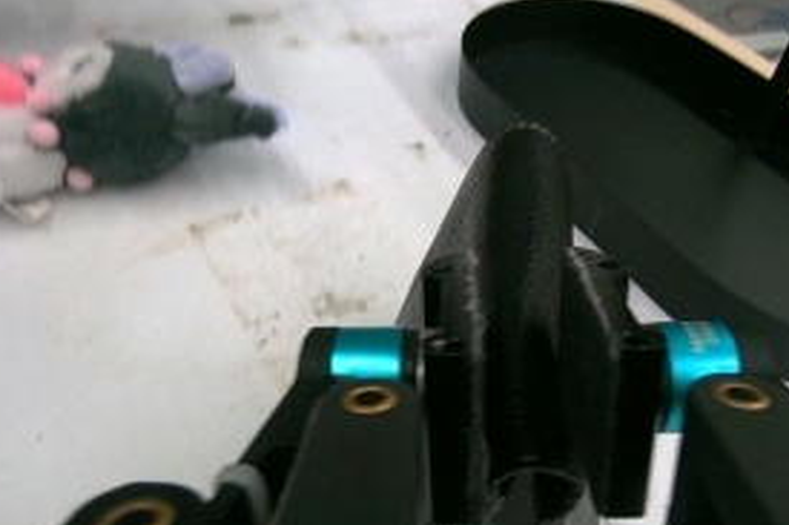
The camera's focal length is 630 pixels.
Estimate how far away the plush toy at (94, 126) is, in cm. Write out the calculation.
Real size ≈ 5.2 cm
Edge pixels: (82, 47), (103, 180)
Size in pixels = sqrt((103 - 82)^2 + (180 - 47)^2) = 135 px
Distance from the camera = focal length * real size / size in pixels = 630 * 5.2 / 135 = 24.3 cm
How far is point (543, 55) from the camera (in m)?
0.397
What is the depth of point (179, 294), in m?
0.244
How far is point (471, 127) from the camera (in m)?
0.339
